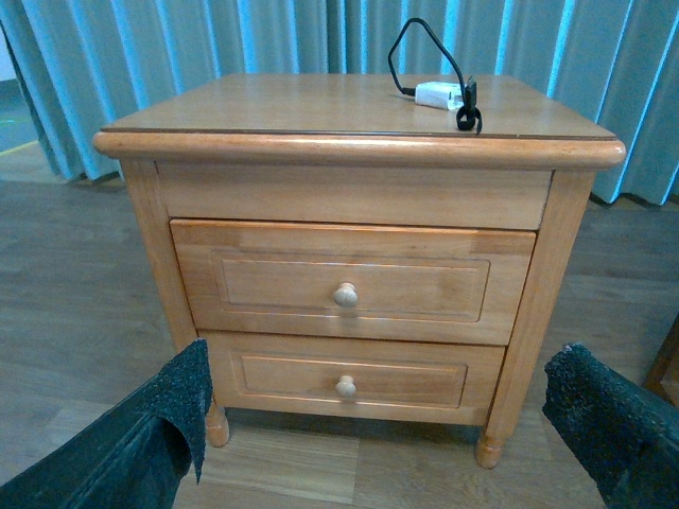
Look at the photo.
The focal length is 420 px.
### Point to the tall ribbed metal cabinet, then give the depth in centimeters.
No tall ribbed metal cabinet in view, so I can't say.

### How far is pixel (x=153, y=69) from the honey-coloured cabinet at (x=360, y=148)? Use centimeters. A rough figure will do. Reply in plain English.
Approximately 131 centimeters.

### Where in the image do you see a round knob, and how far from the camera (in centimeters)?
(x=345, y=296), 44 centimeters

### Where in the image can you see the shallower drawer?
(x=423, y=375)

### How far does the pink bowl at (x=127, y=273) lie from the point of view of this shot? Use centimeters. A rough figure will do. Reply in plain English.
I don't see any pink bowl in this image.

### Are the camera and pixel (x=342, y=57) less than 80 centimeters apart?
Nope

### Do you have the white charger plug in sight?
Yep

